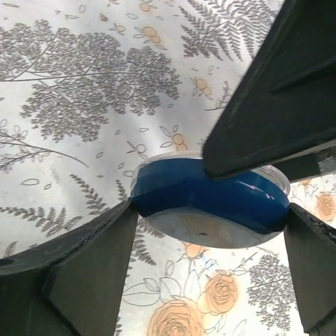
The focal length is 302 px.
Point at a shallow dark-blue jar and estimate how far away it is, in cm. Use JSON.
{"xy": [209, 200], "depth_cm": 11.2}
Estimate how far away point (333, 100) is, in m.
0.094
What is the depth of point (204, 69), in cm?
26.9
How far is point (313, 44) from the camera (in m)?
0.098
